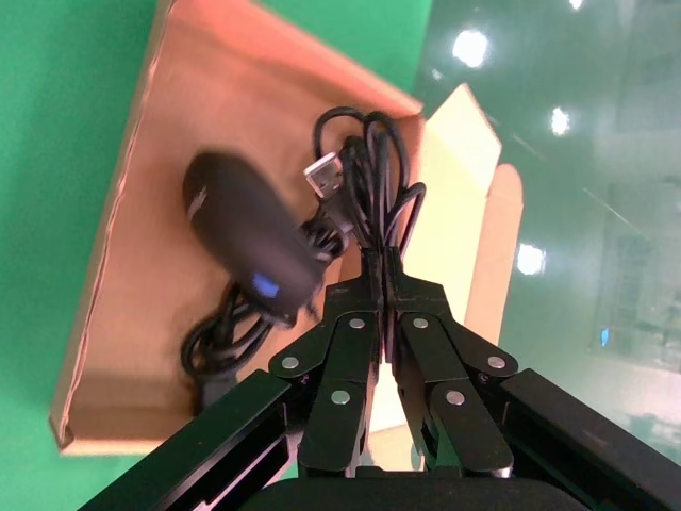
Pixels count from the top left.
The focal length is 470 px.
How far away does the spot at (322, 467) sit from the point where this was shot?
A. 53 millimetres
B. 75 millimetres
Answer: B.
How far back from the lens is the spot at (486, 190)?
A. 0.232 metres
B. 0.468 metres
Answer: B.
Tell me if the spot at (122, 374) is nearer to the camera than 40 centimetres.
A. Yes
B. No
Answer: A.
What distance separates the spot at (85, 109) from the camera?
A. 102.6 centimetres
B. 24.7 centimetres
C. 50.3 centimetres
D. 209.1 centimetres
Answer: B.
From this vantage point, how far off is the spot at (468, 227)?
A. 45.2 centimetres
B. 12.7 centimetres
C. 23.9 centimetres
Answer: A.
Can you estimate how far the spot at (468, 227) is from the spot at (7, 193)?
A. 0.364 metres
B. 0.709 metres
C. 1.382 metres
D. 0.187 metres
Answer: A.
